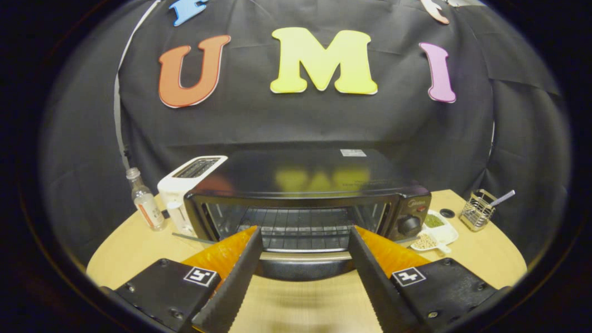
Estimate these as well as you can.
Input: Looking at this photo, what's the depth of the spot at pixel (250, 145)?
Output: 559 mm.
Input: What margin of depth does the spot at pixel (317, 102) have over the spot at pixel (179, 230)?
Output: 192 mm.
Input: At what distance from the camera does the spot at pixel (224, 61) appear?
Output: 472 mm.
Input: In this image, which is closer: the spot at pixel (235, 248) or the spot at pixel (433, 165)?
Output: The spot at pixel (235, 248).
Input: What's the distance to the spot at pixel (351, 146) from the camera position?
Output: 552 mm.
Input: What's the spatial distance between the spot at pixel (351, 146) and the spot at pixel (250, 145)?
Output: 325 mm.
